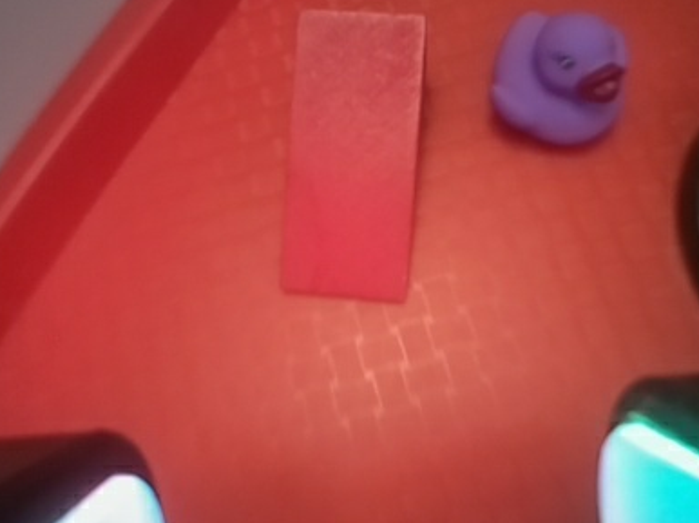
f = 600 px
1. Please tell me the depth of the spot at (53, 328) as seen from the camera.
around 15 centimetres
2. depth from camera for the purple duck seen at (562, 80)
around 13 centimetres
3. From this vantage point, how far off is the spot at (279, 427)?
around 14 centimetres
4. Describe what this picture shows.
A small purple toy duck and a red rectangular block sit on a red textured surface with a raised edge, with parts of the gripper showing at the lower corners.
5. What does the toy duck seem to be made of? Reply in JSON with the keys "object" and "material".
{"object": "toy duck", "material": "rubber or soft plastic"}
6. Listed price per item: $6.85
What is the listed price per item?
$6.85 per item
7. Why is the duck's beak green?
The duck's beak isn't green; it is dark red.
